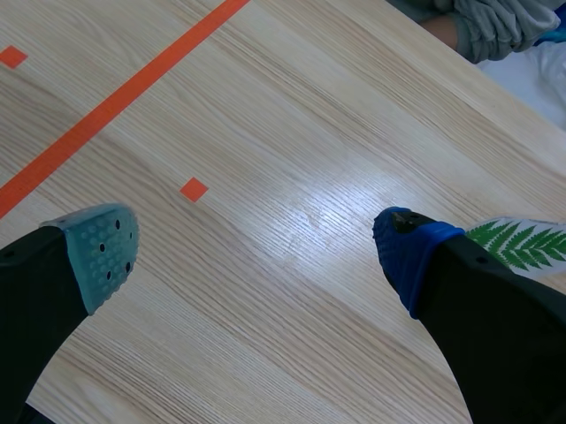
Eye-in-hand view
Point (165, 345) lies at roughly 288 millimetres from the camera.
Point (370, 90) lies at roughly 431 millimetres from the camera.
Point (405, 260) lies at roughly 104 millimetres from the camera.
